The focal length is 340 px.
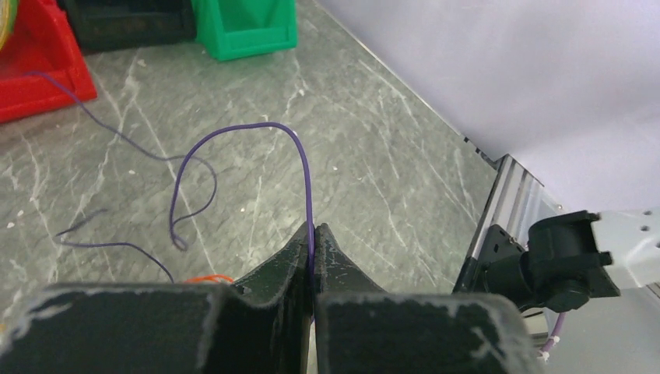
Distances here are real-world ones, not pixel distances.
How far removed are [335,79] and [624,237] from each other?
1.299ft

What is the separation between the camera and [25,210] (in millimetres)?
263

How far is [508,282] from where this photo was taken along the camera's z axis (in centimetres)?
39.6

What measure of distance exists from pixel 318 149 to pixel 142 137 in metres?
0.198

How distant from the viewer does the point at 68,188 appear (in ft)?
0.929

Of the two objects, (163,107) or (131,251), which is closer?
(131,251)

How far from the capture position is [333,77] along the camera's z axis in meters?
0.511

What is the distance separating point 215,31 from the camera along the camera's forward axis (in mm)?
376

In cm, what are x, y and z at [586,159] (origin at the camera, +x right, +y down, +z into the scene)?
(43.6, -5.0, 56.3)

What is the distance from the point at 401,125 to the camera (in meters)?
0.531

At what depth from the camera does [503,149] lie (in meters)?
0.632

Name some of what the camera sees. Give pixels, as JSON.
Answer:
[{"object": "purple cable", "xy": [233, 128]}]

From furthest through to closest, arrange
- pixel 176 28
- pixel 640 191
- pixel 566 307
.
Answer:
pixel 640 191 → pixel 176 28 → pixel 566 307

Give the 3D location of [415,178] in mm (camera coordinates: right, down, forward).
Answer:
(125, -16, 486)

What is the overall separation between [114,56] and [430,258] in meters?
0.436

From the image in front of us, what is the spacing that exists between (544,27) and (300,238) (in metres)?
0.554

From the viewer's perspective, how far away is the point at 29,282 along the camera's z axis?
9.61 inches

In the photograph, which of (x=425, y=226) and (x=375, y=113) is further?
(x=375, y=113)
